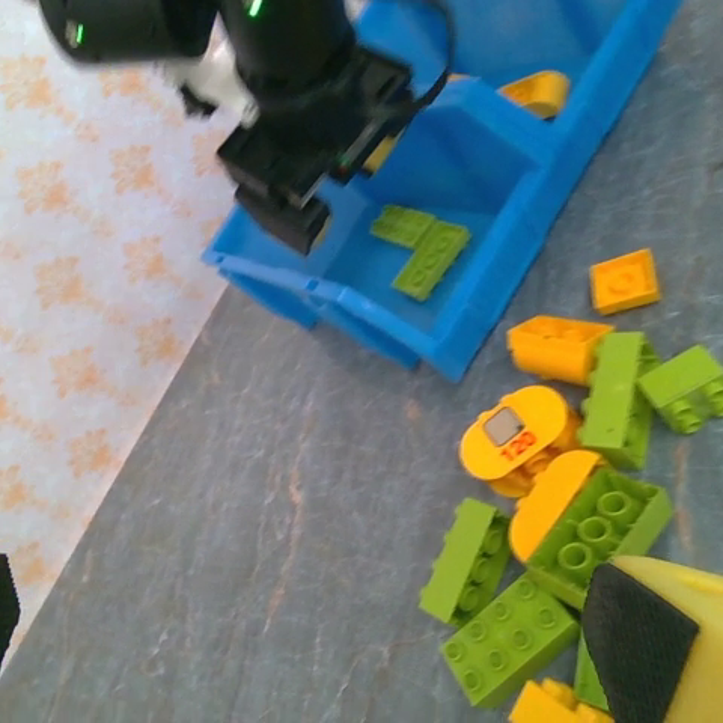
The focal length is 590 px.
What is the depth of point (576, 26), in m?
0.45
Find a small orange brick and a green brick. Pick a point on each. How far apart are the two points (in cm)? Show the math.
Small orange brick: pixel (624, 282), depth ≈ 33.9 cm
Green brick: pixel (470, 565), depth ≈ 30.1 cm
Gap in the image plane ≈ 18.0 cm
Depth gap = 33.9 - 30.1 = 3.8 cm
Straight-line distance = √(gap in the image plane² + depth gap²) = √(18.0² + 3.8²) = 18.4 cm
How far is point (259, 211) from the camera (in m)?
0.36
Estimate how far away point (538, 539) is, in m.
0.28
